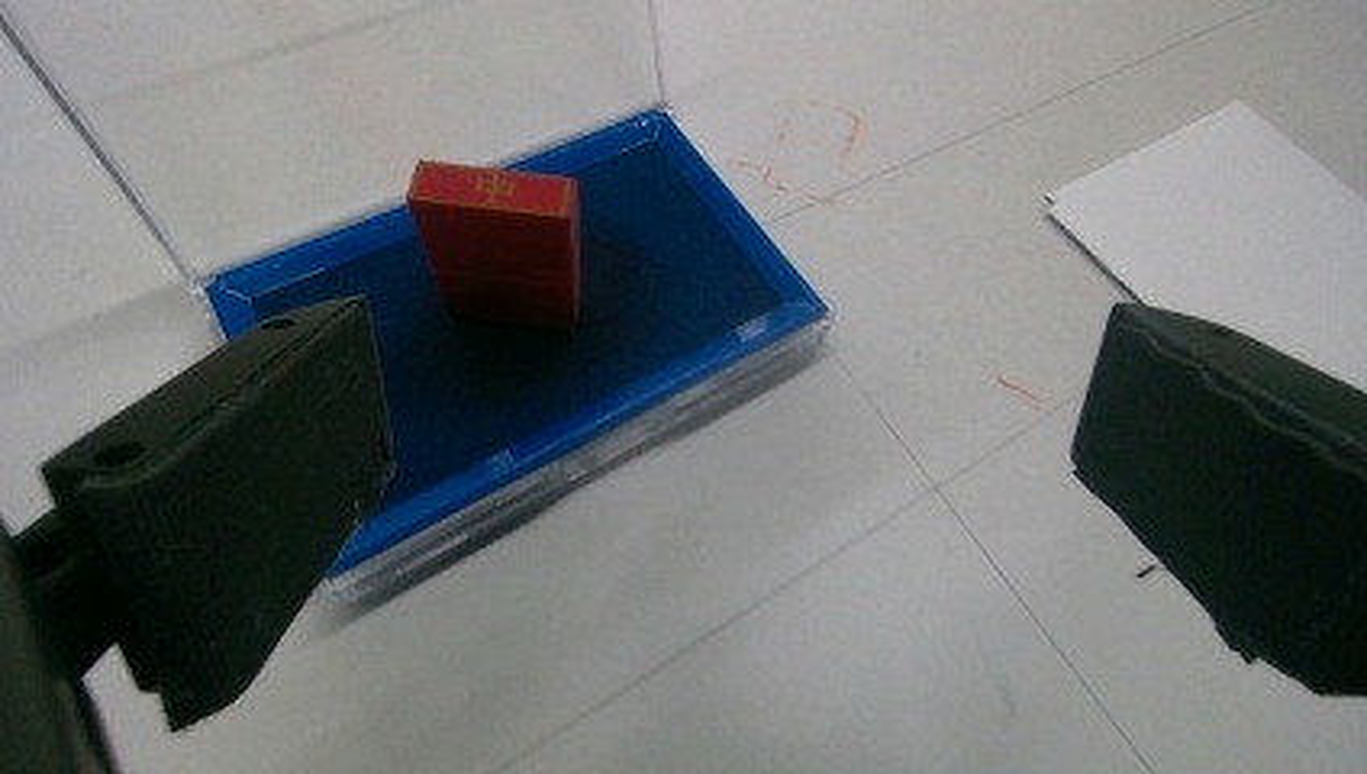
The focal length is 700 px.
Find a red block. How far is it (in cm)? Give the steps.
Location: (494, 217)
Edge pixels: (419, 237), (580, 254)
Span in pixels = √((580 − 419)² + (254 − 237)²) = 162 px
True span ≈ 3.4 cm
Distance from the camera = focal length × true span / span in pixels = 700 × 3.4 / 162 = 14.7 cm
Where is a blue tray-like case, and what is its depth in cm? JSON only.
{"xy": [523, 407], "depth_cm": 16.4}
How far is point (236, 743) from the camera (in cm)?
14.1
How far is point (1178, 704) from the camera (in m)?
0.162
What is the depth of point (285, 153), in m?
0.211
